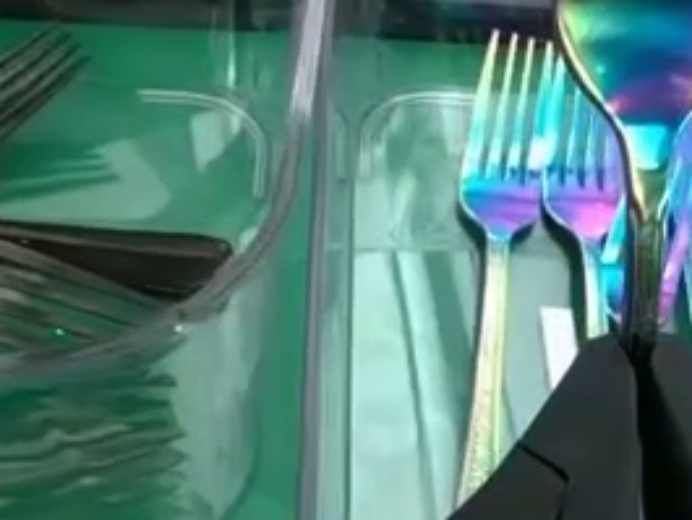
Need to know the nearer one: the spot at pixel [560, 346] or the spot at pixel [176, 116]. The spot at pixel [560, 346]
How far away from the viewer does the iridescent fork near [659, 22] sit? 4.0 inches
Any idea how far the spot at pixel [330, 513] is from the iridescent fork near [659, 22]? 5.6 inches
How far off is the spot at pixel [549, 359] from whoever took this picture? 8.8 inches
What is the direct line distance between the spot at pixel [646, 479] and the spot at pixel [176, 116]? 8.5 inches
Guess how far the spot at pixel [330, 513] is from the lens. 8.0 inches
